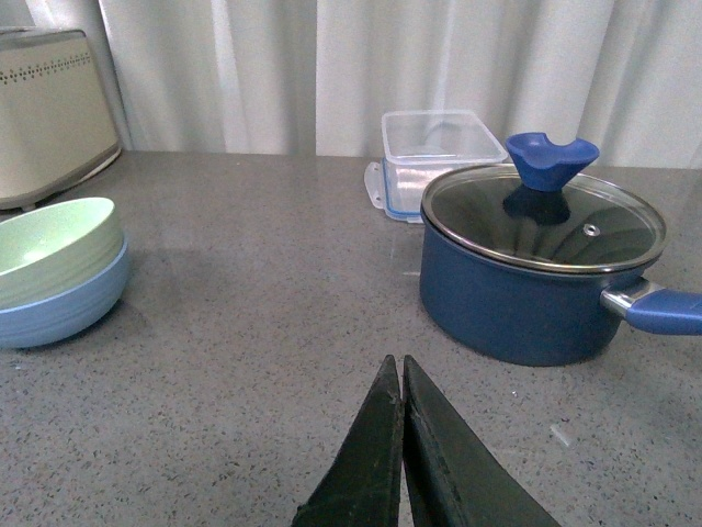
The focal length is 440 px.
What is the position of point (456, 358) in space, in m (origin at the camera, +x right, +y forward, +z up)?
(0.076, 0.313, -0.064)

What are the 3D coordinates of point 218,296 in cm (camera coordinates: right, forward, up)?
(-11.5, 37.7, -2.4)

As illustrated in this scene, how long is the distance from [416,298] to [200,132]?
508mm

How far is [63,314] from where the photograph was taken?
11.51 inches

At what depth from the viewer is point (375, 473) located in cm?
6.5

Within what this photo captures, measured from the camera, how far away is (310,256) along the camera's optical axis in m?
0.433

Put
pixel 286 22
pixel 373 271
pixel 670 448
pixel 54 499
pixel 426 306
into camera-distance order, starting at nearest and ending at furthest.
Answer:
1. pixel 54 499
2. pixel 670 448
3. pixel 426 306
4. pixel 373 271
5. pixel 286 22

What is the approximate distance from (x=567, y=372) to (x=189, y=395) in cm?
25.7

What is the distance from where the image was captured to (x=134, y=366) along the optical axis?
0.307 metres

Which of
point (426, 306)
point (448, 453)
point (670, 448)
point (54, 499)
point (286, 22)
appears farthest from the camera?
point (286, 22)

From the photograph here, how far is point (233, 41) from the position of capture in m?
0.601

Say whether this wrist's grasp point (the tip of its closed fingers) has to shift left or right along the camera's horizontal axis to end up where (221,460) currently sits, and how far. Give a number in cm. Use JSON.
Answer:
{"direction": "left", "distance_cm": 8.2}

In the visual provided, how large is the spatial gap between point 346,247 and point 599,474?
28.7 cm

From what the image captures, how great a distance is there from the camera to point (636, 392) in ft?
0.943

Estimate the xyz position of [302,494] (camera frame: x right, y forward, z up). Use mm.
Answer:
(-26, 229, -119)

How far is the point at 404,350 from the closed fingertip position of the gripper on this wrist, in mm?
225

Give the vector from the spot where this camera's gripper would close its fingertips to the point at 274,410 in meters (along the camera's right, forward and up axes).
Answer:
(-0.056, 0.175, -0.067)

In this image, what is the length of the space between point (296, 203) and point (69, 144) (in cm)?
31.2

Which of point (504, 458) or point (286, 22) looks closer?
point (504, 458)

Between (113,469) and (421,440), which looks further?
(113,469)

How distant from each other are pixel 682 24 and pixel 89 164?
811 millimetres

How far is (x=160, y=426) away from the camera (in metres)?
0.265

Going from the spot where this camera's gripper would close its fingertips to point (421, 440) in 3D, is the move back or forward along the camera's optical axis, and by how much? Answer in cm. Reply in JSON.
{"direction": "back", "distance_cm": 2.5}

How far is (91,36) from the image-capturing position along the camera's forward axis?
608mm

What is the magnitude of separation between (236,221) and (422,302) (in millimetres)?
251

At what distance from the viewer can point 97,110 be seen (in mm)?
620

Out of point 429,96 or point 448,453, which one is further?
point 429,96
